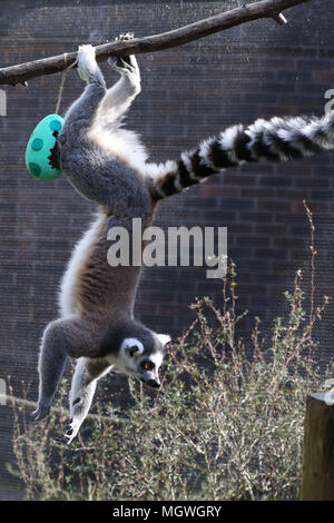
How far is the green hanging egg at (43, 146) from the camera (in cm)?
568.4
